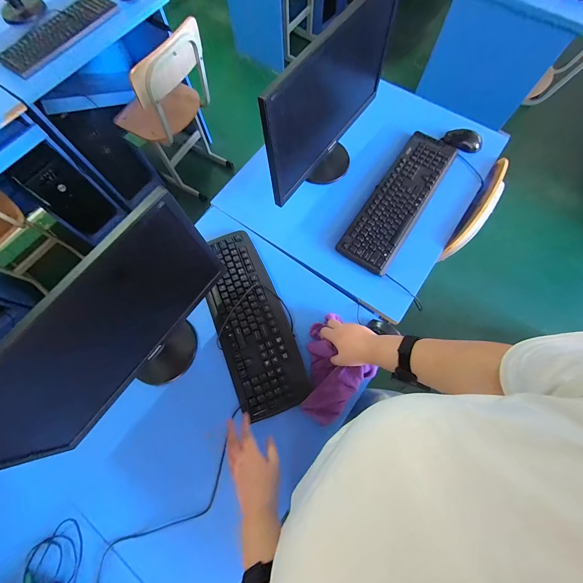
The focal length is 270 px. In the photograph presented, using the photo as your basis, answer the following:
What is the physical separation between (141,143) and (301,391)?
1.55 metres

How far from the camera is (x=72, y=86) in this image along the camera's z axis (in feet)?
3.85

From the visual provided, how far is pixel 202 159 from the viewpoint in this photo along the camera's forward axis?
5.457 ft

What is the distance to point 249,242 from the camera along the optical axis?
0.72 meters

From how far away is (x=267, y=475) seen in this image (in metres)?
0.45

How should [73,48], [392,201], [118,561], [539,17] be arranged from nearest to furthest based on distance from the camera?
[118,561] → [392,201] → [73,48] → [539,17]

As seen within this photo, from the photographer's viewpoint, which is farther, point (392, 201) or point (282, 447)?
point (392, 201)

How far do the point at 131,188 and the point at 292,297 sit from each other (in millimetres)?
1363

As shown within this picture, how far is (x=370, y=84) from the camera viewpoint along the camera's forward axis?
75.0cm

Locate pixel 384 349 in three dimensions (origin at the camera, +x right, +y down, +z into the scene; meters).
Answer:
(0.179, 0.112, 0.528)

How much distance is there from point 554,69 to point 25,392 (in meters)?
2.63

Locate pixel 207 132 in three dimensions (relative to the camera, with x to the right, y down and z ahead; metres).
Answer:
(-0.535, -1.012, 1.742)

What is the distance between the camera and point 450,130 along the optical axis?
836mm

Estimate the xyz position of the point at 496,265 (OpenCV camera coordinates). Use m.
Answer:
(1.177, -0.151, 1.570)

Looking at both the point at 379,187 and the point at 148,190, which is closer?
the point at 379,187

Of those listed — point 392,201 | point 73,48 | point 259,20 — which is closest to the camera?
point 392,201

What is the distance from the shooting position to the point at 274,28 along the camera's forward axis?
1.89m

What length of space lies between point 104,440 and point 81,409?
9.4cm

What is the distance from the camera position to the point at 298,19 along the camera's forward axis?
6.616ft

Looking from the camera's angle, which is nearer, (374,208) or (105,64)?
(374,208)

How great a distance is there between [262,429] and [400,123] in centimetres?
95.3

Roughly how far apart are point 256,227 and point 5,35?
1.40 m

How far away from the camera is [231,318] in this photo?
64.1cm
